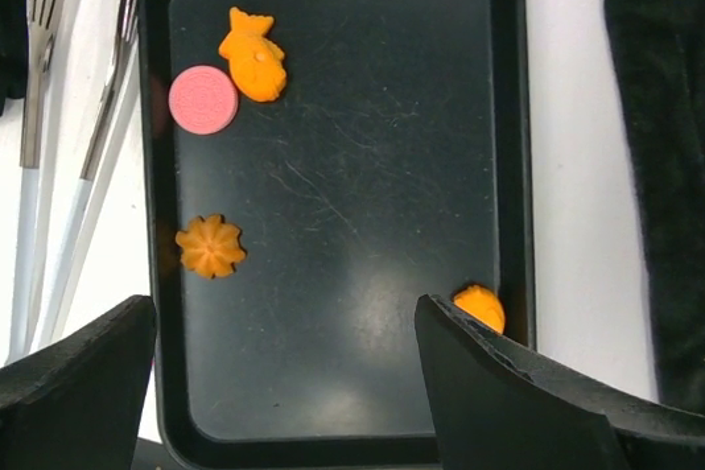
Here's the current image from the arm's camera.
(1) If the image were rotated a full 360 degrees, which side would the pink disc be on, right or left?
Solution: left
(2) Suppose the orange flower-shaped cookie at pixel x=213, y=252 gets bumped rightward in the photo. Does that move it toward the centre?
Solution: yes
(3) To close up the packing gap between the gripper and the pink disc, which direction should the pink disc be pushed, as seen from the camera, right or left?
Solution: right
(4) If a plan requires the orange flower-shaped cookie at pixel x=213, y=252 to be right of the gripper in the camera view, is that requirement met?
Solution: no
